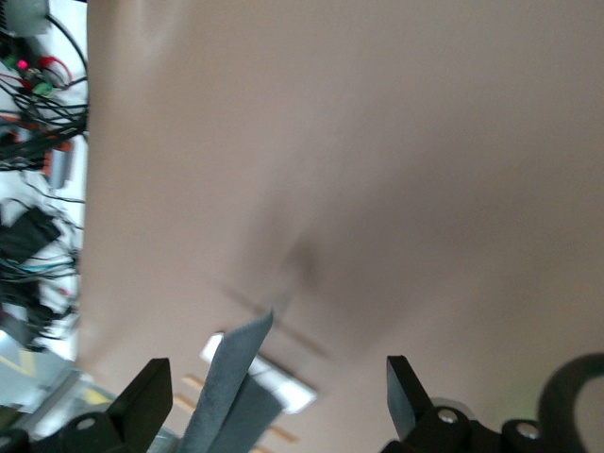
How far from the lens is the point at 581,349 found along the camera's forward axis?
465 millimetres

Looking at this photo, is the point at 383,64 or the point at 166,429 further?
the point at 166,429

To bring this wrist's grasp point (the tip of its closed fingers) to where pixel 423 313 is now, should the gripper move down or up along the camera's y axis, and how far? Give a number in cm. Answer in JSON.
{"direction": "down", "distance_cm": 6.3}

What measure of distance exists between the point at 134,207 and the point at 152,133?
0.482ft

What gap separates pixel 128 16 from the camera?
0.44 metres

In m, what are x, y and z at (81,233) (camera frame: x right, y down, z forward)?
(-0.424, 0.011, 0.690)

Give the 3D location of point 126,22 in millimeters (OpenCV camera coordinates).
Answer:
(-218, -253, 445)

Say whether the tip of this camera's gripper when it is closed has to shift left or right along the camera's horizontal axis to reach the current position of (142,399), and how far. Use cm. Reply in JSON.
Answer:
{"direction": "left", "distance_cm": 4.4}

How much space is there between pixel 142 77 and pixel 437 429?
1.706ft

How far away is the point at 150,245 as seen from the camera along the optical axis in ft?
2.10

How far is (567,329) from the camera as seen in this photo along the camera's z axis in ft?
1.50

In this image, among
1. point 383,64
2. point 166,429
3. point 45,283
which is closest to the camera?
point 383,64

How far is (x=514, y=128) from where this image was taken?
0.37 metres

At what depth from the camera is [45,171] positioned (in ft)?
2.00

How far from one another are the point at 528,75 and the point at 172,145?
0.44 m

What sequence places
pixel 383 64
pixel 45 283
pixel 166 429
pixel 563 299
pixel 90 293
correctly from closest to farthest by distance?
pixel 383 64 → pixel 563 299 → pixel 90 293 → pixel 45 283 → pixel 166 429

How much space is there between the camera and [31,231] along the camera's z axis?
73.9 cm

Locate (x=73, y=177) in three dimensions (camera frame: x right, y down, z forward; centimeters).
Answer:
(-40.8, -8.8, 63.9)

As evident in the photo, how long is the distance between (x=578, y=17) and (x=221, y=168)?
41.3cm

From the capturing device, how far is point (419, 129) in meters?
0.40

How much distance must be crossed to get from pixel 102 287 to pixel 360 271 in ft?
1.84

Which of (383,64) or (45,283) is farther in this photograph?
(45,283)

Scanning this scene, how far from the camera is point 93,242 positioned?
68.9 cm

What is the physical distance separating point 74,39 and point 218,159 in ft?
0.81

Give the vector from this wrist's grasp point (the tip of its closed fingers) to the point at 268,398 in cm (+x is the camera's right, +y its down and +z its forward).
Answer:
(-3.1, 14.1, 26.4)

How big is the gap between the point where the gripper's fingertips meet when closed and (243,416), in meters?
0.28

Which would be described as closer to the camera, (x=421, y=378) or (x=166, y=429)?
(x=421, y=378)
